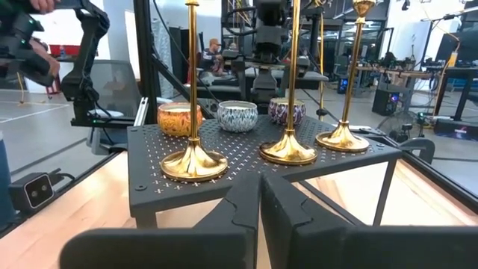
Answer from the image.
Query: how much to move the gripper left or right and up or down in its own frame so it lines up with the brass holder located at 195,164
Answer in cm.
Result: 5.0 cm left; 4.9 cm down
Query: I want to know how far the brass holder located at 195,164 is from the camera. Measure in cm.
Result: approx. 22.7 cm
